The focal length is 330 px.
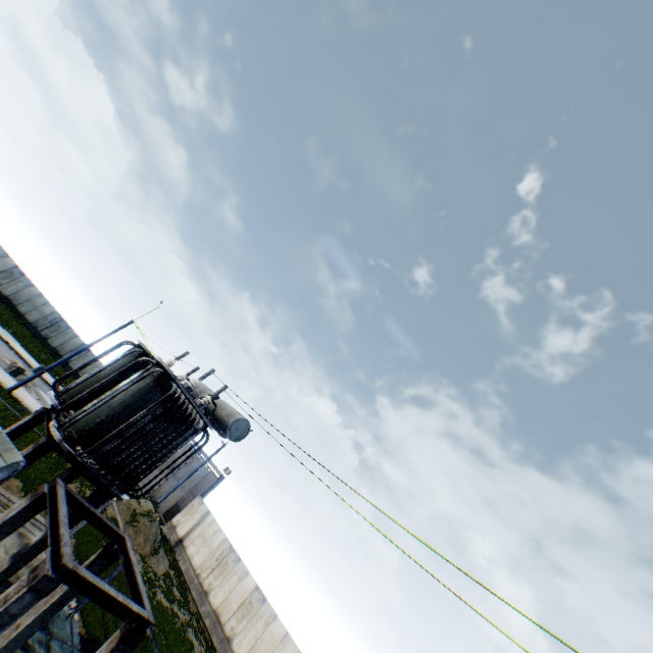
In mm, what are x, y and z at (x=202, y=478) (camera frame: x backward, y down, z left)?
(-31953, 14828, 12132)

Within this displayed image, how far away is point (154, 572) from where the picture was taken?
20.0m

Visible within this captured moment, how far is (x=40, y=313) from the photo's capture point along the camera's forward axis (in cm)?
3841

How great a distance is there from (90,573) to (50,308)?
4494 centimetres

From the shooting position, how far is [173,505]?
30297mm

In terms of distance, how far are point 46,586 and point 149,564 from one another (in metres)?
20.3

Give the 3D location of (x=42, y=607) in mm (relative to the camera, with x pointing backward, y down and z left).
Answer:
(-6691, 5761, 5824)

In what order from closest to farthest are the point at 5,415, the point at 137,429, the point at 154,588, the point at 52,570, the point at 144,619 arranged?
the point at 52,570 → the point at 144,619 → the point at 137,429 → the point at 5,415 → the point at 154,588

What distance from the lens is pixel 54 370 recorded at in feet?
112

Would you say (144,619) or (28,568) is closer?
(144,619)

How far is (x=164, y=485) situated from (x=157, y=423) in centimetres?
2988

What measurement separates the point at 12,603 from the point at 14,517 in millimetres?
2148

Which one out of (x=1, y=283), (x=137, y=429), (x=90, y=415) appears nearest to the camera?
(x=90, y=415)

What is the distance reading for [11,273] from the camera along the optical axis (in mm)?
36281

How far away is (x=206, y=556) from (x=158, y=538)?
4569 millimetres

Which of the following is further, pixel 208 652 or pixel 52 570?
pixel 208 652

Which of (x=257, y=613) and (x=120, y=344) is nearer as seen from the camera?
(x=120, y=344)

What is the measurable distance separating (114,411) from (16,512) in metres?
2.62

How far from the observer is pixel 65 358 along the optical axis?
2070 cm

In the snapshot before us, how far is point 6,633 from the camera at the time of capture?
255 inches

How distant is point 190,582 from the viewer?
23719 mm

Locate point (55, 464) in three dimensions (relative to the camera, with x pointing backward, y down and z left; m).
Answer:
(-17.00, 7.20, 14.10)

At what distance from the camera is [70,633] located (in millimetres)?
10250
